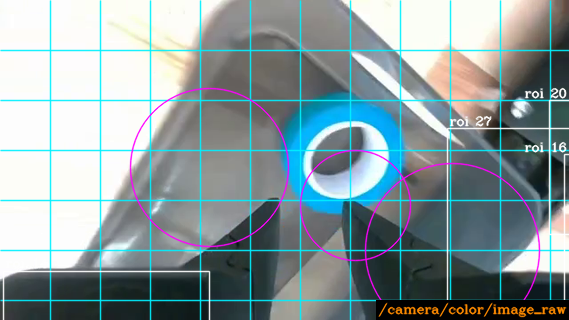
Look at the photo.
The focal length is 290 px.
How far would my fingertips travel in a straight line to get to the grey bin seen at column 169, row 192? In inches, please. 4.3 in
